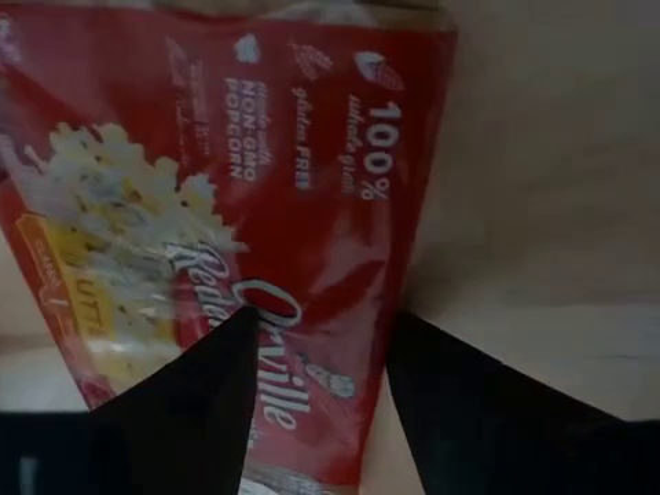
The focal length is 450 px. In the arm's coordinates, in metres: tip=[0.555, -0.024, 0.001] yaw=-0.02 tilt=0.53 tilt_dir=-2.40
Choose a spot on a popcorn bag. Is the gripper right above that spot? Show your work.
Popcorn bag: at (198, 136)
Going straight down, the gripper lands at: (330, 329)
Gap right in the image ≈ -0.027 m
Gap up in the image ≈ 0.047 m
Image right, in the arm's axes = (cos(yaw), sin(yaw)) = (cos(-0.02), sin(-0.02)) = (1.000, -0.020)
Image up, in the arm's axes = (-sin(yaw), cos(yaw)) = (0.020, 1.000)
Move = gap right × image right + gap up × image up = -0.027 × (1.000, -0.020) + 0.047 × (0.020, 1.000) = (-0.026, 0.048) m
Target = tip + move = (0.555, -0.024) + (-0.026, 0.048) = (0.529, 0.024) m
Length of the move = √((-0.026)² + 0.048²) = 0.055 m
Lined up (within 0.02 m)? 0.055 ≥ 0.02, so no
